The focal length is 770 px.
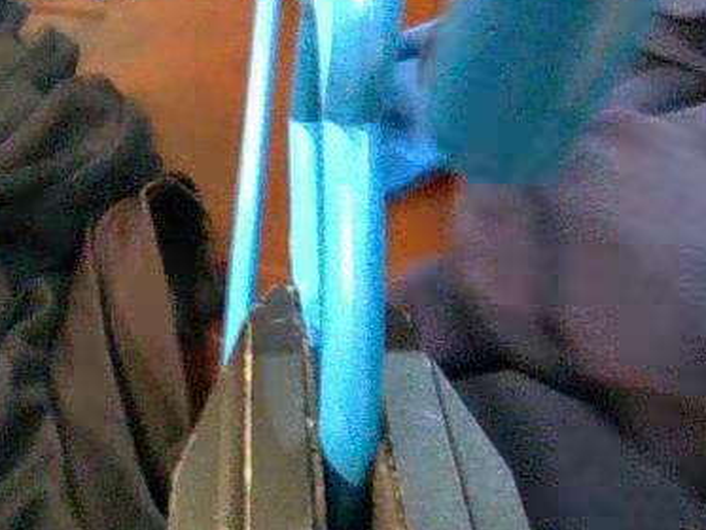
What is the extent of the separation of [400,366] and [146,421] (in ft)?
0.442

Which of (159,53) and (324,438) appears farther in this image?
(159,53)

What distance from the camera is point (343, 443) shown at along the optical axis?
0.247 ft

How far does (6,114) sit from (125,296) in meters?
0.098

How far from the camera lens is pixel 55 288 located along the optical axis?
0.805 ft

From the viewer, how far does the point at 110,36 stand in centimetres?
46.5

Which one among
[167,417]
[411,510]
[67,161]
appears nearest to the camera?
[411,510]

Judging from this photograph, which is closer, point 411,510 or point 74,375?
point 411,510

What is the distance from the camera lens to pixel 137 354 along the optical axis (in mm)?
217

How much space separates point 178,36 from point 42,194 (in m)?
0.197

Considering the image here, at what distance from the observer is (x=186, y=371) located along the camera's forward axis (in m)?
0.211

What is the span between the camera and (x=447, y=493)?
72mm

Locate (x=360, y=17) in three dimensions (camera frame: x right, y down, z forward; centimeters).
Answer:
(0.1, -2.4, 7.5)

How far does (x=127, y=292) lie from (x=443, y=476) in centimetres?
17.9

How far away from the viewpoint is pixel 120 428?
198 mm

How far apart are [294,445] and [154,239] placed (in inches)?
7.22

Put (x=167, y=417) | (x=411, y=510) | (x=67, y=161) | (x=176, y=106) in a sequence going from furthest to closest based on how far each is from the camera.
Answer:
(x=176, y=106)
(x=67, y=161)
(x=167, y=417)
(x=411, y=510)

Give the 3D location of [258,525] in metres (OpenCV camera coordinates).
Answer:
(-0.008, 0.022, 0.067)

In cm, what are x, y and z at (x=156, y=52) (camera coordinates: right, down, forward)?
(-11.0, -12.0, 41.6)

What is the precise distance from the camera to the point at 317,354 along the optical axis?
0.087 metres

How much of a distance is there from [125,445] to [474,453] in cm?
13.8

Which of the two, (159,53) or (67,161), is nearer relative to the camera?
(67,161)

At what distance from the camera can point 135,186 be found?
0.285 metres
